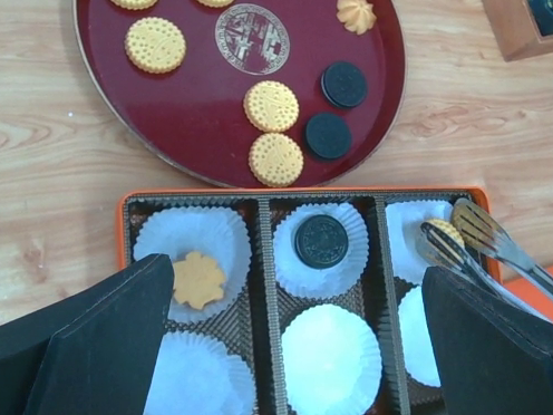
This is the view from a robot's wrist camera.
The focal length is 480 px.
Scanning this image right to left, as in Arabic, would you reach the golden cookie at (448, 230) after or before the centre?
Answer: Before
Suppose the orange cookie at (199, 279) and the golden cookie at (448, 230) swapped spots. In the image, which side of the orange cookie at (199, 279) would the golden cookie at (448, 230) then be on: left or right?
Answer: Left
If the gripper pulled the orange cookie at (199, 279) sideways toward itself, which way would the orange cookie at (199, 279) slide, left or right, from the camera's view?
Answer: Right
